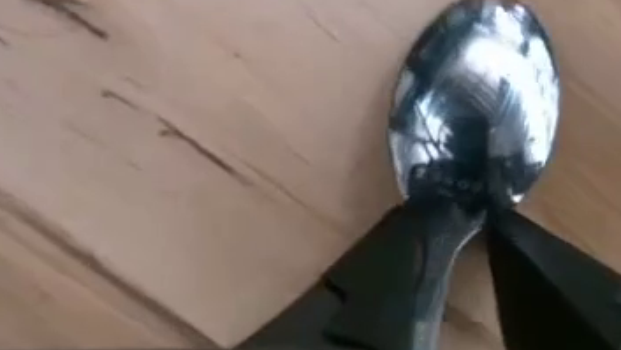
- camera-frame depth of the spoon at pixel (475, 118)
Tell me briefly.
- Estimated at 9.1 centimeters.
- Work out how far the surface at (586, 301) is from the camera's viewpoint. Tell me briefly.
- About 6.5 centimeters from the camera.
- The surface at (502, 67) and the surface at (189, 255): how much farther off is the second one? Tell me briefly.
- 3.5 centimeters.
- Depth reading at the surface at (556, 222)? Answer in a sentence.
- That's 10.3 centimeters.
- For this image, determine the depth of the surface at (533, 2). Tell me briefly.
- About 9.7 centimeters.
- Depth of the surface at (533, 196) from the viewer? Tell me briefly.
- Maybe 10.4 centimeters.
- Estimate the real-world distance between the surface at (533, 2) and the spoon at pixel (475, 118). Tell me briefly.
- Looks like 2.6 centimeters.
